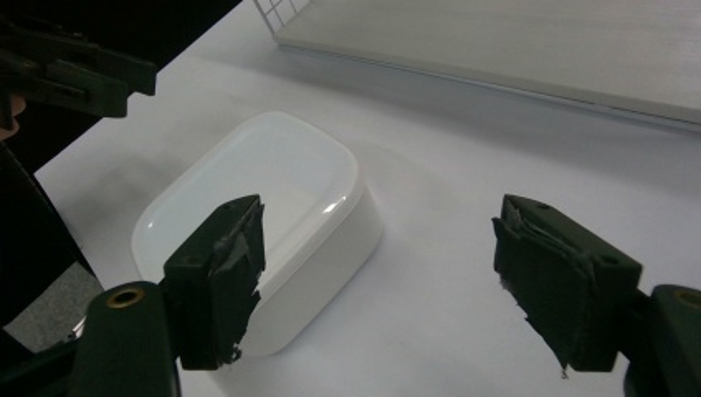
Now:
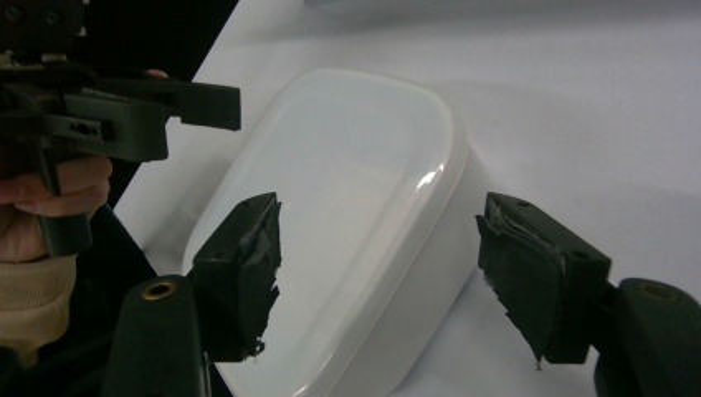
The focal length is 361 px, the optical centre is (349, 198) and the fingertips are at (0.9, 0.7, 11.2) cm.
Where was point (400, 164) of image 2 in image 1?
[319, 191]
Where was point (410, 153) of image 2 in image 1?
[327, 185]
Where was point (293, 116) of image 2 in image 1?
[252, 141]
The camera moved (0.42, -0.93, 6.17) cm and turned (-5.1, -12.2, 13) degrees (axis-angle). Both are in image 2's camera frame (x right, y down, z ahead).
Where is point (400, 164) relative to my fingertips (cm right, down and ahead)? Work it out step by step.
Match in image 1: (319, 191)
Lens distortion: small
With the camera's turn undone = (319, 191) rotated by (5.1, 12.2, -13) degrees = (391, 157)
Shift in x = 391 - 400 = -9 px, too small to triangulate
Depth by eye ≈ 11.6 cm
Right of the camera = (x - centre x) × depth / focal length = (400 - 349) × 11.6 / 361 = 1.6 cm
Down from the camera = (y - centre y) × depth / focal length = (164 - 198) × 11.6 / 361 = -1.1 cm
Offset = (right, down, depth) - fingertips = (1.6, -1.1, 11.6) - (0.9, 0.7, 11.2) = (0.7, -1.8, 0.4) cm
If I closed now, would that point be between the fingertips? maybe
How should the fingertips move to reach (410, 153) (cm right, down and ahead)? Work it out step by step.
Match in image 1: (327, 185)
Lens distortion: small, but the shift is too small to rely on once the turn is undone
Depth by eye ≈ 11.5 cm
Right of the camera = (x - centre x) × depth / focal length = (410 - 349) × 11.5 / 361 = 1.9 cm
Down from the camera = (y - centre y) × depth / focal length = (153 - 198) × 11.5 / 361 = -1.4 cm
Offset = (right, down, depth) - fingertips = (1.9, -1.4, 11.5) - (0.9, 0.7, 11.2) = (1.0, -2.1, 0.3) cm
If I closed now, would that point be between the fingertips? no
